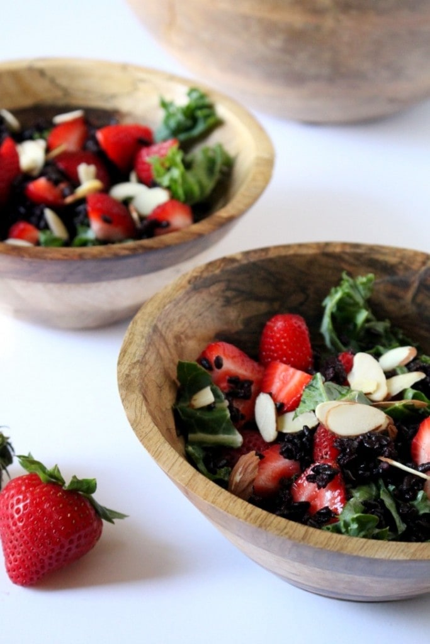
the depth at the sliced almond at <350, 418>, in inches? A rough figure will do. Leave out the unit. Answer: 17
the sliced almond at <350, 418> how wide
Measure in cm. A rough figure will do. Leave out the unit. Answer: 1
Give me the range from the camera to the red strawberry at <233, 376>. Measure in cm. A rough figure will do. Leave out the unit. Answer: 46
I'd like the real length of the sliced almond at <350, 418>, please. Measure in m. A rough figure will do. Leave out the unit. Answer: 0.02
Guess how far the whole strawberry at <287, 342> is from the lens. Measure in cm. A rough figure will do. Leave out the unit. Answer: 46
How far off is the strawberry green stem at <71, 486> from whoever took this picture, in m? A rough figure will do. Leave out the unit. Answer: 0.42
